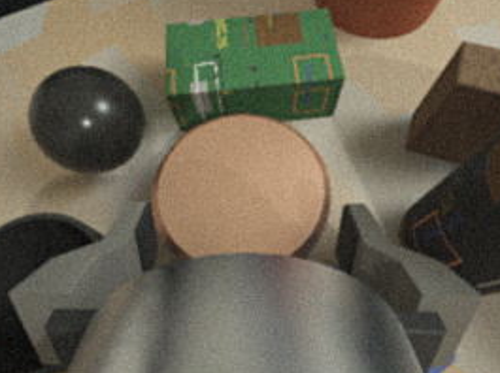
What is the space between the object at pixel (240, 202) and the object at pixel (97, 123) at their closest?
about 2 cm
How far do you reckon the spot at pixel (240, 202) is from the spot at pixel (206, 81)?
about 7 cm
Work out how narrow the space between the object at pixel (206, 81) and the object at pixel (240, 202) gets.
about 1 cm
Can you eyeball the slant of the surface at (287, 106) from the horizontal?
about 90 deg
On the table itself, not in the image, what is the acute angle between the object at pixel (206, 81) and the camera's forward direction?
about 89 deg
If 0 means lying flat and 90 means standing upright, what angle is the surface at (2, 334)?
about 89 deg
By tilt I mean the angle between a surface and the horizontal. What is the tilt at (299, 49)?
about 0 deg
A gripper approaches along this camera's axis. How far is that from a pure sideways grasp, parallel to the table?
about 67 deg
